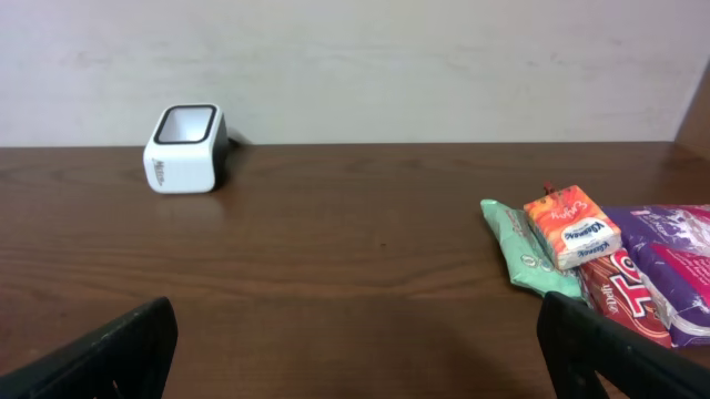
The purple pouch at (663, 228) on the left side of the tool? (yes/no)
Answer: No
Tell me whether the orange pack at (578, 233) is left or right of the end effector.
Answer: Right
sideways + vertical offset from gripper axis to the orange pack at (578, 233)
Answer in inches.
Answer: Right 7.6 in and down 3.3 in
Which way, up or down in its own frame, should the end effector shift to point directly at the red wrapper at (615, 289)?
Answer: Down
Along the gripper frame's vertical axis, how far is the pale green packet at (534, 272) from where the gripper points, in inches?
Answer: Down 4.6 in
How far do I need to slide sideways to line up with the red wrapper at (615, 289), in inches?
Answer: Right 8.2 in
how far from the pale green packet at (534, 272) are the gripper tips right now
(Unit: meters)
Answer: Approx. 0.270 m
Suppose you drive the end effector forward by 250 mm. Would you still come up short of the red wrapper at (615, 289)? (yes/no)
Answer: No
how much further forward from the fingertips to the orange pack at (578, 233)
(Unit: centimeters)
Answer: Approx. 19.6 cm
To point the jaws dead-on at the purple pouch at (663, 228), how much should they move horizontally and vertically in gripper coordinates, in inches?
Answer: Right 10.8 in and down 3.3 in
